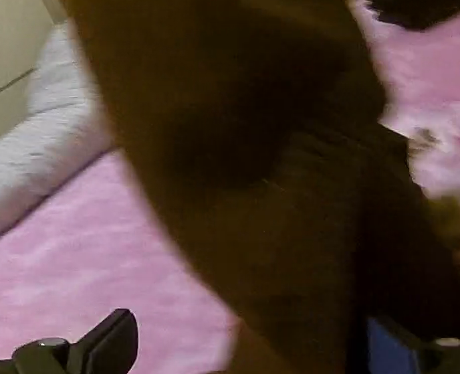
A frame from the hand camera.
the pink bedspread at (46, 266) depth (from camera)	0.61 m
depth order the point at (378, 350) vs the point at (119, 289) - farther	The point at (119, 289)
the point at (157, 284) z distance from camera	0.45 m
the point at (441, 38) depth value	0.63 m
